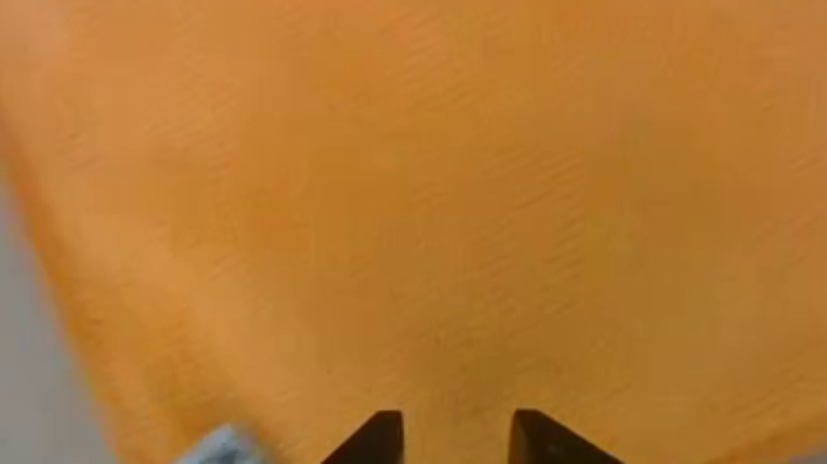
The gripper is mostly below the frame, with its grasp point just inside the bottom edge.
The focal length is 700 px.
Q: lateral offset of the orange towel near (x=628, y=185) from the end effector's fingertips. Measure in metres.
right 0.033 metres
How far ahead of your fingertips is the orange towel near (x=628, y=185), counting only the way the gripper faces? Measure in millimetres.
approximately 28 millimetres
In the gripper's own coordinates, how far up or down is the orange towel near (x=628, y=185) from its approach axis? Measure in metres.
up 0.038 metres
